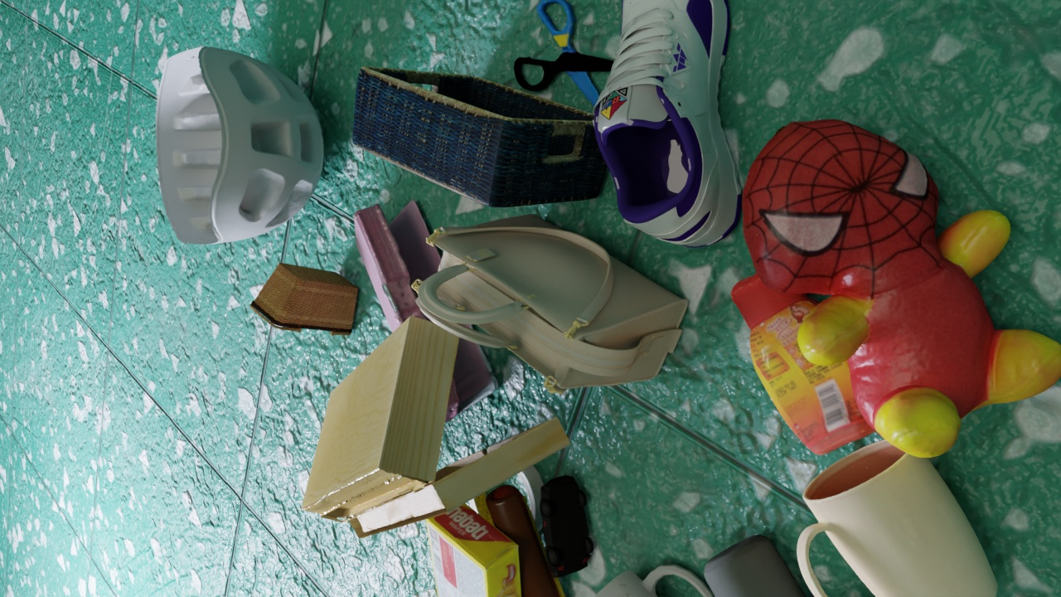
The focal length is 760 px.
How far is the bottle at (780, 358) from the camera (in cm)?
54.1
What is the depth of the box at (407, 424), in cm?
67.0
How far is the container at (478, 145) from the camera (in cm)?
65.8
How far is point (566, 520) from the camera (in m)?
0.694
